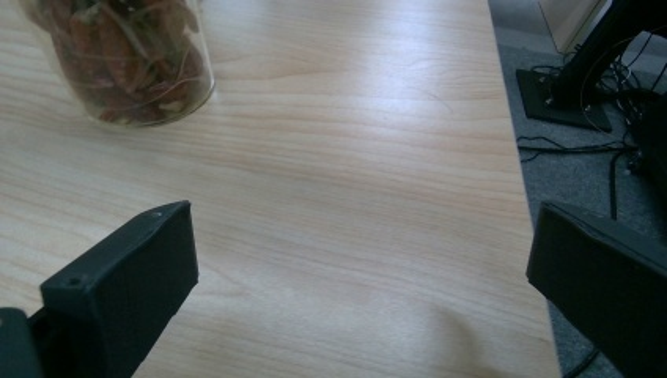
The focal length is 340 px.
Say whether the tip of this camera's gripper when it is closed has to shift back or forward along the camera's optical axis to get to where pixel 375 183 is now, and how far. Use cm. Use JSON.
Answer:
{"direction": "forward", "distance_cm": 3.2}

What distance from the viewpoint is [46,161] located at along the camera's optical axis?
0.139 metres

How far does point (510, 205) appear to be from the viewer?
142 millimetres

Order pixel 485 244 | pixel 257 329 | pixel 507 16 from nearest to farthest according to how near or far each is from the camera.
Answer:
pixel 257 329, pixel 485 244, pixel 507 16

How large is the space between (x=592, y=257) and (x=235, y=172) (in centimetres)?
12.1

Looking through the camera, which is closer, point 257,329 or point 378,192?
point 257,329

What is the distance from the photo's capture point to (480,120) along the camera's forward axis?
0.175 meters

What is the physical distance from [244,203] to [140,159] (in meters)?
0.051

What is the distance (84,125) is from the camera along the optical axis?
154 millimetres

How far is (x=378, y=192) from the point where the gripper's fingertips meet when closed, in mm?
31

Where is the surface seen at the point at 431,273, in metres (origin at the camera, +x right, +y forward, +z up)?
(0.035, 0.121, -0.030)

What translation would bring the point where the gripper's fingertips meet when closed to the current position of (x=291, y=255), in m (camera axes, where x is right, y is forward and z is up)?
(-0.023, 0.009, -0.017)

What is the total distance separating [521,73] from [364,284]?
1569mm

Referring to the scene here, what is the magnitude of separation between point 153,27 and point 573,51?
6.162ft

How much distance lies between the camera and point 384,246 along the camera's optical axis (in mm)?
126

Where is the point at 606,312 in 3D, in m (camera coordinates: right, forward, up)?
(0.055, 0.068, -0.025)

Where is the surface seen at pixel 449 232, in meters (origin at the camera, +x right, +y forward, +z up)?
(0.045, 0.132, -0.017)

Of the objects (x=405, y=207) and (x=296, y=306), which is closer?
(x=296, y=306)

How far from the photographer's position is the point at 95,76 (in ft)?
0.438

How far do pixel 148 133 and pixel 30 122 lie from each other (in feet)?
0.173

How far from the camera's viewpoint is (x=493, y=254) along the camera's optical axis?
0.417 feet

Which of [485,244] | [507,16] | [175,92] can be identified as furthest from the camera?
[507,16]

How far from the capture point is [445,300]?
0.115 meters

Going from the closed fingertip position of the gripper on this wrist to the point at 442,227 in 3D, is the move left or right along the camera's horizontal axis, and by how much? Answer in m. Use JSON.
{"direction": "right", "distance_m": 0.034}

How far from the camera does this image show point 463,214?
0.450 feet

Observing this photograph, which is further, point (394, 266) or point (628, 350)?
point (394, 266)

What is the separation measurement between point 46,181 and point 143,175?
0.036 metres
